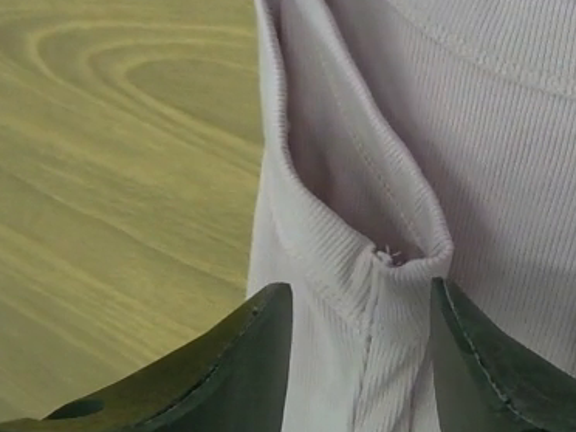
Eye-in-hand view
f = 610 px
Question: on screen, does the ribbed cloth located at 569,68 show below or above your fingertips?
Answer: above

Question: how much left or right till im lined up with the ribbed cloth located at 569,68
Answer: right 5.4 centimetres

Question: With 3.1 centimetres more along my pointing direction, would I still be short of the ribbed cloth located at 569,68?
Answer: yes

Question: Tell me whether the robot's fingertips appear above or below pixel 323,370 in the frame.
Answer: above

